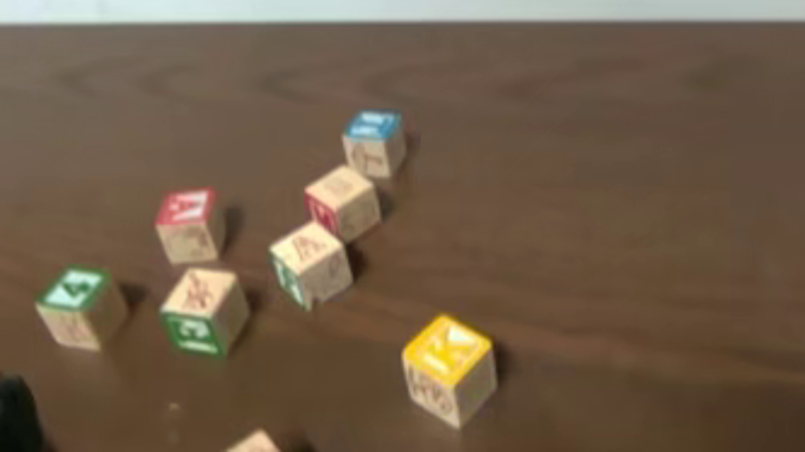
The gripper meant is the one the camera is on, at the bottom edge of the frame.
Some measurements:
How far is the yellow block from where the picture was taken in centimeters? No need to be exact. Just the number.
34
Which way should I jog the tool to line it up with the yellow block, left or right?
right
